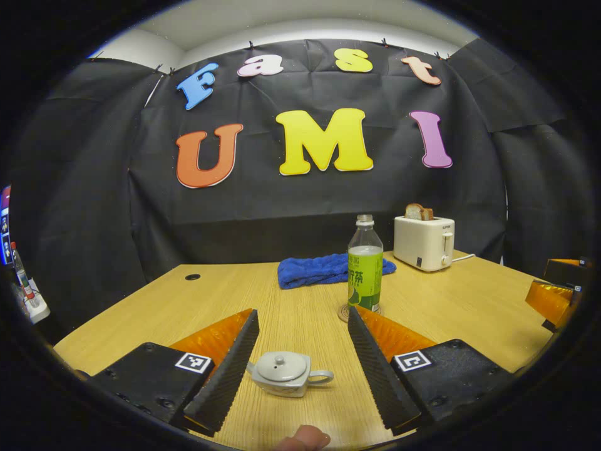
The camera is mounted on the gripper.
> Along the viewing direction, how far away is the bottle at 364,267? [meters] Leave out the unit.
0.286
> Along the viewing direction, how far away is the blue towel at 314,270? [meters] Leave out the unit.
0.518
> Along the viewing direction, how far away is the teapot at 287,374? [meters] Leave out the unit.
0.141
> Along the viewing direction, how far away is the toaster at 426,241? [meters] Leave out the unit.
0.452
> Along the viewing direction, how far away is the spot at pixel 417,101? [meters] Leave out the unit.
0.598
